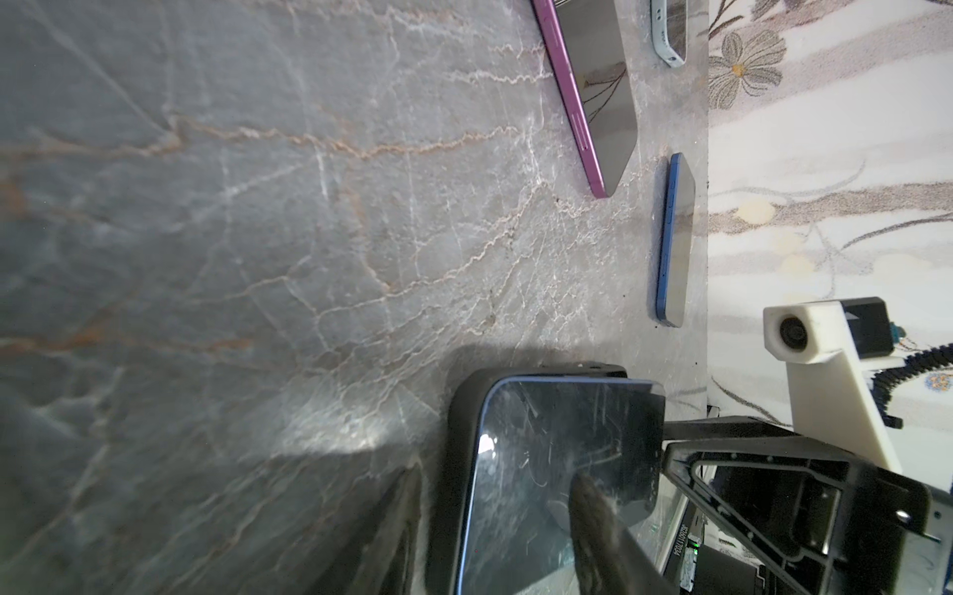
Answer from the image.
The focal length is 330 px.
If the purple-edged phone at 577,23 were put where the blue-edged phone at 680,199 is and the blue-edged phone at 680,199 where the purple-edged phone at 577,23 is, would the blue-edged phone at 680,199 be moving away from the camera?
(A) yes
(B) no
B
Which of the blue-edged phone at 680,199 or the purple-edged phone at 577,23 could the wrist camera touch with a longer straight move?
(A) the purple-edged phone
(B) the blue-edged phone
B
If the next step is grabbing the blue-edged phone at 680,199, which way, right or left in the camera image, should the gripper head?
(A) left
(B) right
B
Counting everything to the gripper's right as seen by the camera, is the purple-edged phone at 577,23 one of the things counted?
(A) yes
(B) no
A
